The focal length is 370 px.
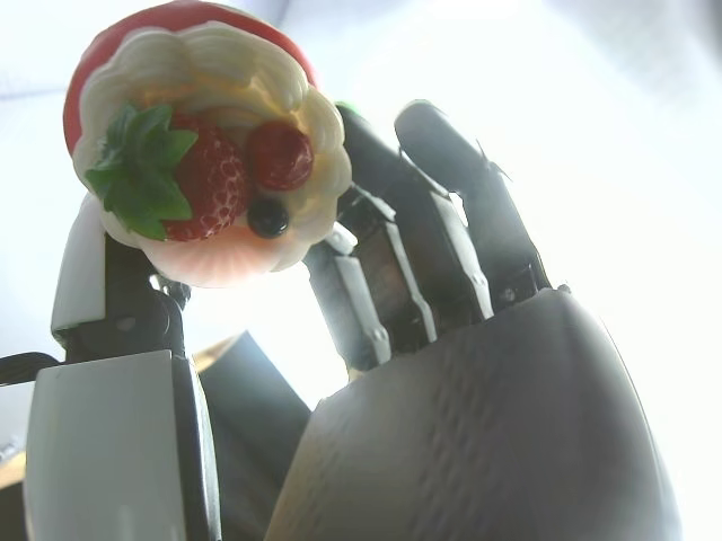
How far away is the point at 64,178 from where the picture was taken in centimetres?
19.7

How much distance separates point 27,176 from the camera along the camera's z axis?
18.7 cm

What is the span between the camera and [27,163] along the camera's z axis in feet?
0.621

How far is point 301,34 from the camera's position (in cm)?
26.7

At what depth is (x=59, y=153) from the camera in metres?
0.200

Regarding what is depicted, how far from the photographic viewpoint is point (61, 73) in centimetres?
20.5

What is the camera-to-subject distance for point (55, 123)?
0.204 metres

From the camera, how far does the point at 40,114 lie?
201mm
